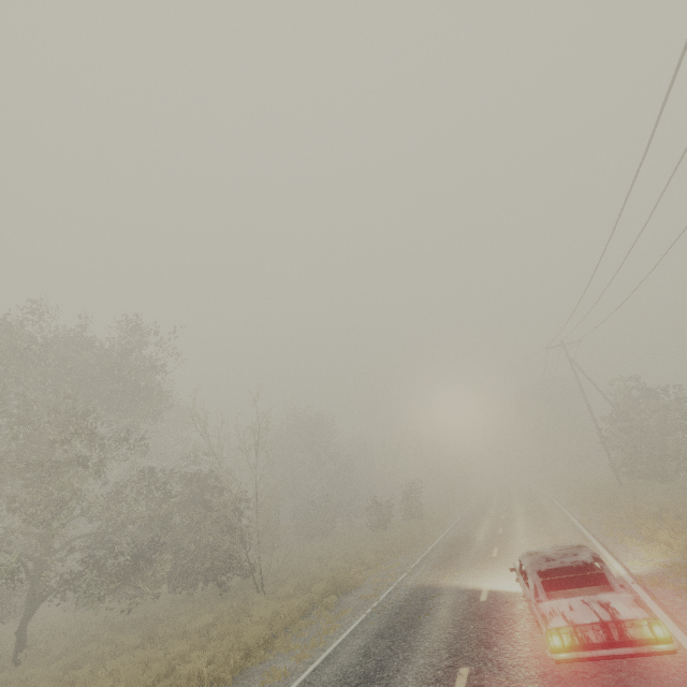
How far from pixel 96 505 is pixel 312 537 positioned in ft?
72.4

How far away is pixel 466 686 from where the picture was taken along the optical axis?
5.77m

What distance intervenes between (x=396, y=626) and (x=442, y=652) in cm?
225

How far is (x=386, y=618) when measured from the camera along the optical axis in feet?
31.7

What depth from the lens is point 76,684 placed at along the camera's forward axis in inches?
358

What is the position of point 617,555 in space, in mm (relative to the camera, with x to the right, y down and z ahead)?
(9113, 7045, 11414)

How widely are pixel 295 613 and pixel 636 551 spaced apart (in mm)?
11660

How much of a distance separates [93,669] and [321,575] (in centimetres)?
914

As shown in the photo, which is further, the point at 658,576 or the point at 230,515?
the point at 230,515

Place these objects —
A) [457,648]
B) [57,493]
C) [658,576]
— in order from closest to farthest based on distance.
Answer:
[457,648]
[658,576]
[57,493]

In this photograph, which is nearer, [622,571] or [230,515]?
[622,571]

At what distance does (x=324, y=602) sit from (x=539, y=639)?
806 centimetres

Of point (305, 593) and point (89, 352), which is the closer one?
point (305, 593)

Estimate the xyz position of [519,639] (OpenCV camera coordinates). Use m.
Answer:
(3.55, 5.98, 6.95)

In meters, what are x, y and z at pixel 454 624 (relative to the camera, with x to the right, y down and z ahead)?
(2.67, 6.74, 8.25)

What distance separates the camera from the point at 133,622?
1564 centimetres

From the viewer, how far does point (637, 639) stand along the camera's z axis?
501 centimetres

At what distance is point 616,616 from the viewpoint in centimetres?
525

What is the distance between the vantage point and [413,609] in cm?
989

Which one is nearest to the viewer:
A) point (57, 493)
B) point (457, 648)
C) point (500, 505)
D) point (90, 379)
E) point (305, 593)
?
point (457, 648)

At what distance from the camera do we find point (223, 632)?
11.3 m

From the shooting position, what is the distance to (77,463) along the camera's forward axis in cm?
1279
